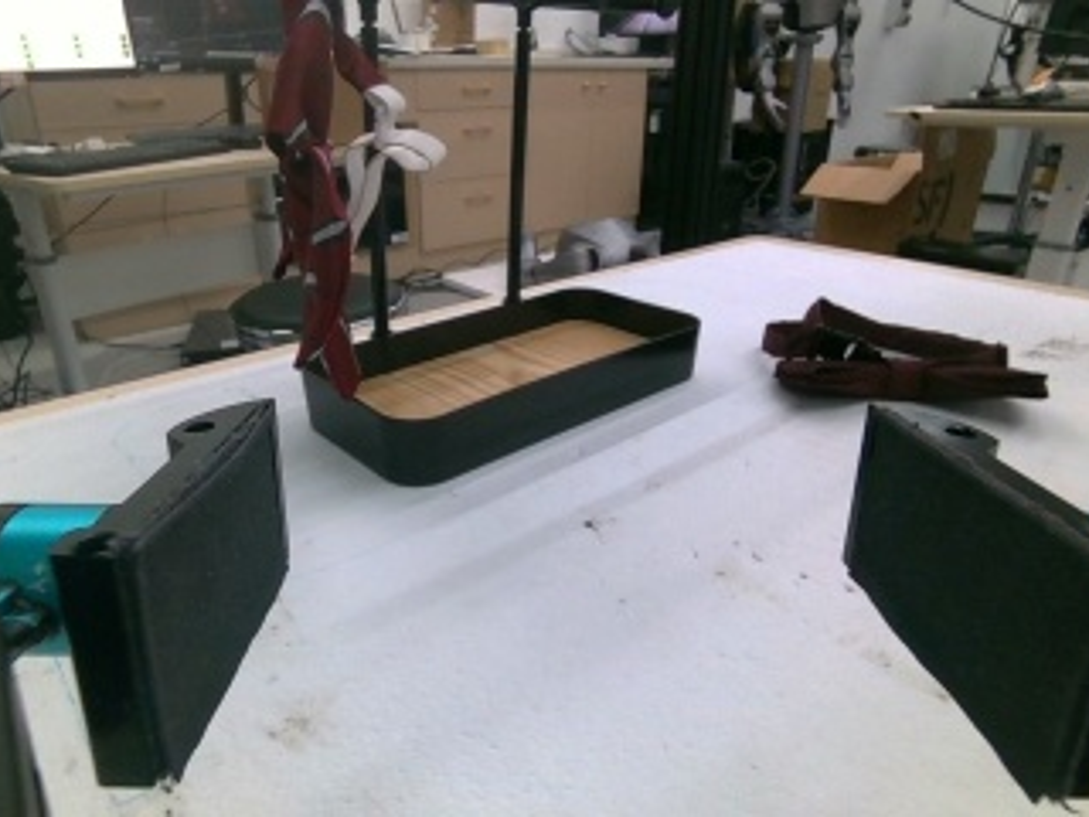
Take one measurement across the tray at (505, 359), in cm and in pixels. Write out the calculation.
True size ≈ 19.6 cm
Edges: (322, 433), (696, 331)
Size in pixels = √((696 - 322)² + (433 - 331)²) = 388 px
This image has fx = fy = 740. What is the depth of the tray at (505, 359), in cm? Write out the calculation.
Distance = focal length · true size / size in pixels = 740 · 19.6 / 388 = 37.4 cm
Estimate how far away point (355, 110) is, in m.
1.639
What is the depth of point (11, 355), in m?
2.278
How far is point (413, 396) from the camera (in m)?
0.355
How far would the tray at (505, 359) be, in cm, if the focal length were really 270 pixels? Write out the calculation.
Distance = focal length · true size / size in pixels = 270 · 19.6 / 388 = 13.6 cm
